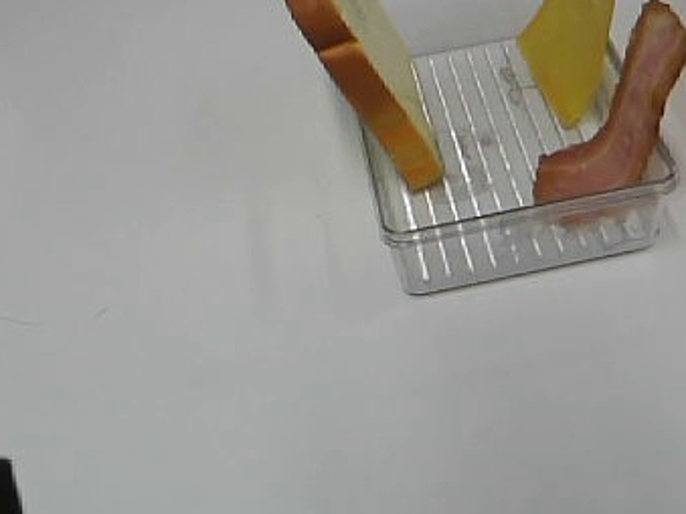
closer to camera: the spot at pixel x=77, y=231 or the spot at pixel x=585, y=203? the spot at pixel x=585, y=203
Estimate the camera's range to the spot at pixel x=264, y=110. 562 millimeters
If you measured from the camera, would the spot at pixel x=160, y=29 or the spot at pixel x=351, y=239 be closer? the spot at pixel x=351, y=239
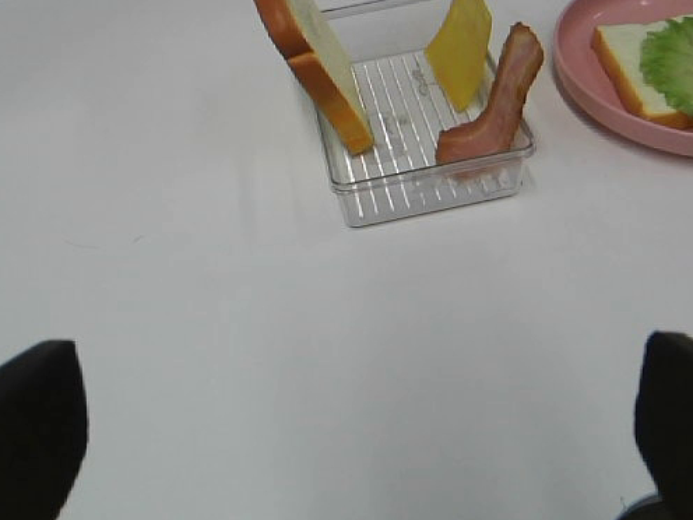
closer to camera: the spot at pixel x=489, y=231 or the spot at pixel x=397, y=505? the spot at pixel x=397, y=505
Estimate the camera's range to the spot at pixel x=630, y=285. 417 millimeters
If you measured from the camera, would the spot at pixel x=277, y=445 or the spot at pixel x=7, y=484 be closer? the spot at pixel x=7, y=484
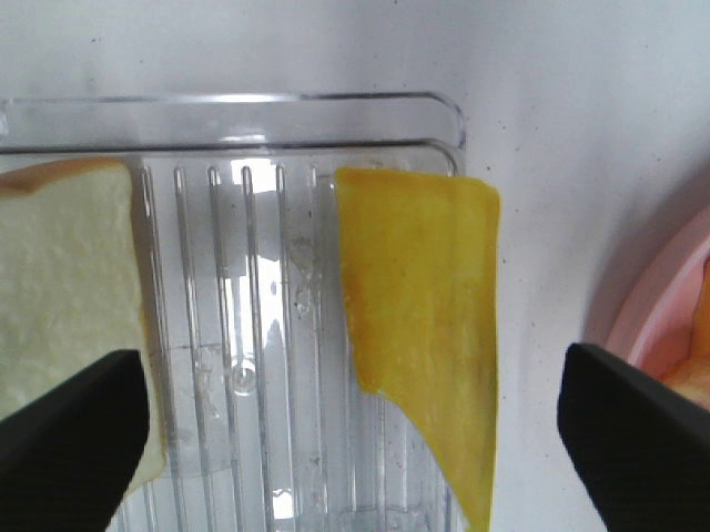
closer to camera: the spot at pixel x=236, y=210 or the spot at pixel x=460, y=362? the spot at pixel x=460, y=362
Estimate the camera's range to the spot at pixel x=555, y=68. 182 millimeters
If you measured from the camera, would the spot at pixel x=627, y=421 or the spot at pixel x=484, y=456 be closer? the spot at pixel x=627, y=421
